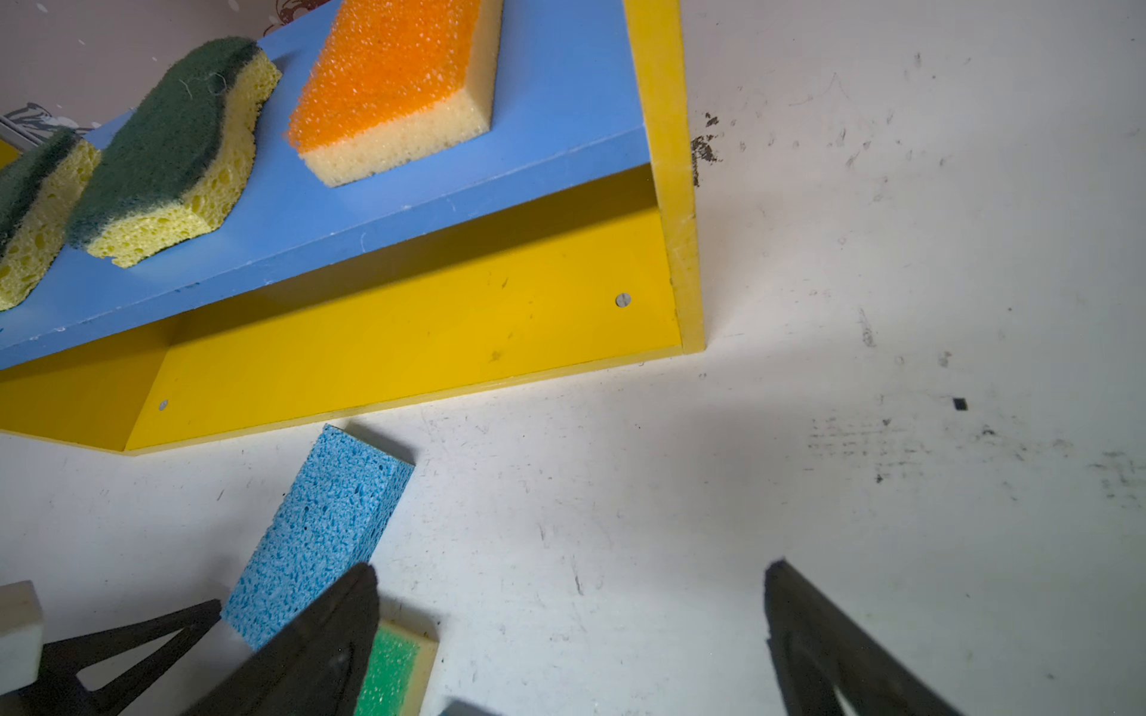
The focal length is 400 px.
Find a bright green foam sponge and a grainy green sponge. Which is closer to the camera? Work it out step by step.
Bright green foam sponge: at (391, 694), depth ≈ 19.2 cm
Grainy green sponge: at (169, 180), depth ≈ 15.8 cm
Comparison: 15.8 < 19.2
Closer: grainy green sponge
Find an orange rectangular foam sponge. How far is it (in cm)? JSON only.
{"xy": [396, 98], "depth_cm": 12.5}
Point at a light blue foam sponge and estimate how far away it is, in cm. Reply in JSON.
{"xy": [324, 533], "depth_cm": 24.8}
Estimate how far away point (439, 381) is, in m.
0.271
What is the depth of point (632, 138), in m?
0.116
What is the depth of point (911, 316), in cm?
20.4
